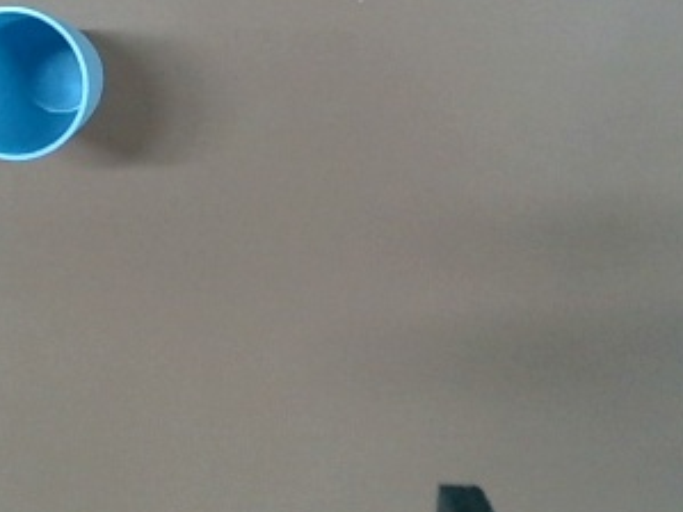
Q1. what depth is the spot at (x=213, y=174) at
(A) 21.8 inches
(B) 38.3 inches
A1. A

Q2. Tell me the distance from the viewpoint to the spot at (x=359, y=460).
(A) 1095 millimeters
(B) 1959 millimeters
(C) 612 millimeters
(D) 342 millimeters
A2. C

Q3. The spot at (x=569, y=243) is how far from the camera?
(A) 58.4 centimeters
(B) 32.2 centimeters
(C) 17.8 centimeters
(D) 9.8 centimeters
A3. A

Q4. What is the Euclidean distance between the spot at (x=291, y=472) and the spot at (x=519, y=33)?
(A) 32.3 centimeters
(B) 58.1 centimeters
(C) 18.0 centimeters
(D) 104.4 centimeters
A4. A

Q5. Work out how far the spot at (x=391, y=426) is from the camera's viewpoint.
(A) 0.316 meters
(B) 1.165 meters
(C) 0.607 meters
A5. C

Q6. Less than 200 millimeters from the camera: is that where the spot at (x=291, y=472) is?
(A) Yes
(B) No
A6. B

